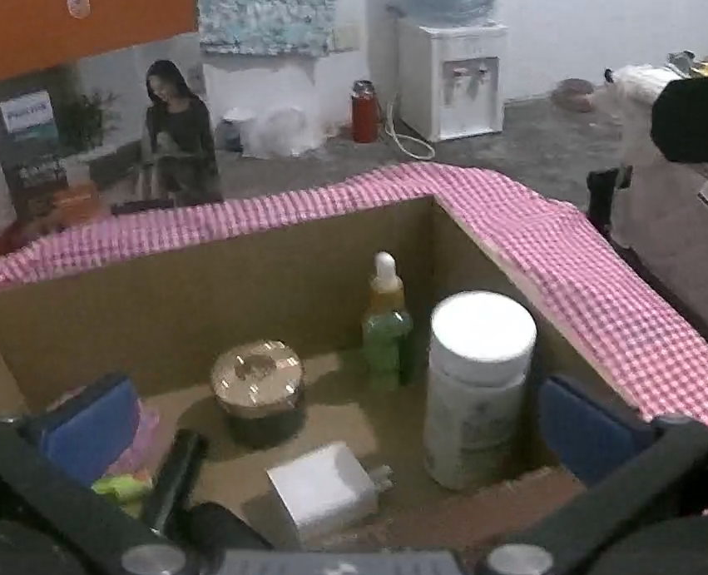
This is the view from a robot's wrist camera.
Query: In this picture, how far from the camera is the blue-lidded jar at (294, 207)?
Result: I can't answer that: there isn't a blue-lidded jar in the photo.
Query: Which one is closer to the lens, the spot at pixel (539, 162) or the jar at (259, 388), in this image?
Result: The jar at (259, 388)
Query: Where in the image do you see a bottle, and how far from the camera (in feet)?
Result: (479, 392), 1.0 ft
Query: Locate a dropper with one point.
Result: (388, 325)
